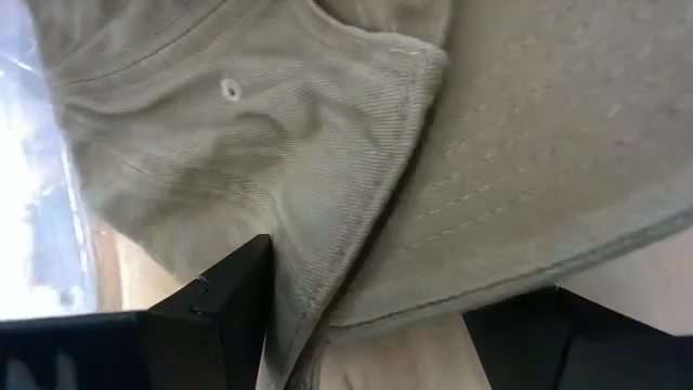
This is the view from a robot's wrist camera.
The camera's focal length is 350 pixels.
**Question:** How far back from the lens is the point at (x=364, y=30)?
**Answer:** About 11.2 cm

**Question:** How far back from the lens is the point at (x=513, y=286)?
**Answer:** About 7.9 cm

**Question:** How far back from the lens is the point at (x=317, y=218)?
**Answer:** About 10.5 cm

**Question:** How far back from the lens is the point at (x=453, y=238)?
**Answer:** About 9.2 cm

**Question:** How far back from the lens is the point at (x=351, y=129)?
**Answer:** About 10.8 cm

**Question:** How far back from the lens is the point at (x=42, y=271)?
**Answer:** About 14.2 cm

